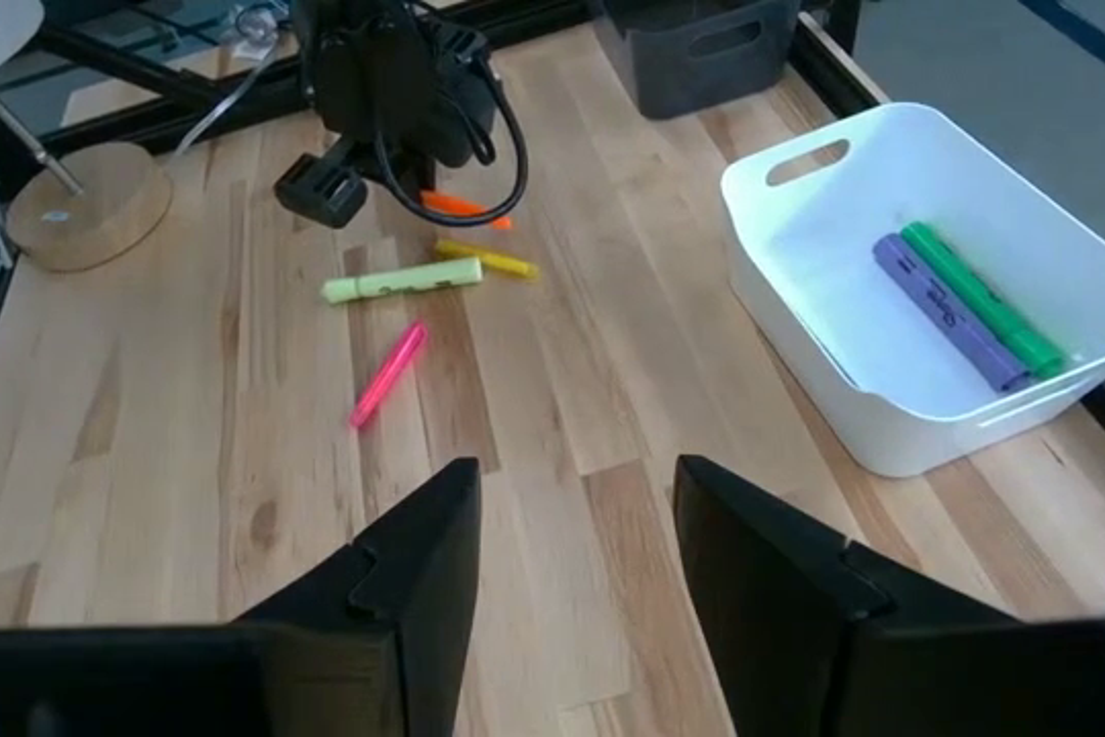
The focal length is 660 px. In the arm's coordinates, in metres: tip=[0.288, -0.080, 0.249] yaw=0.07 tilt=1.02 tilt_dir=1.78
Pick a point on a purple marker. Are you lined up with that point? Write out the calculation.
Purple marker: pixel (952, 308)
Spot straight below the gripper: (659, 727)
Gap right in the picture ≈ 0.194 m
Gap up in the picture ≈ 0.207 m
Picture right, in the arm's axes = (cos(yaw), sin(yaw)) = (cos(0.07), sin(0.07)) = (0.998, 0.070)
Picture up, in the arm's axes = (-sin(yaw), cos(yaw)) = (-0.070, 0.998)
Move = gap right × picture right + gap up × picture up = 0.194 × (0.998, 0.070) + 0.207 × (-0.070, 0.998) = (0.179, 0.220) m
Target = tip + move = (0.288, -0.080) + (0.179, 0.220) = (0.467, 0.140) m
Distance to move = √(0.179² + 0.220²) = 0.284 m
Lined up (within 0.02 m)? 0.284 ≥ 0.02, so no
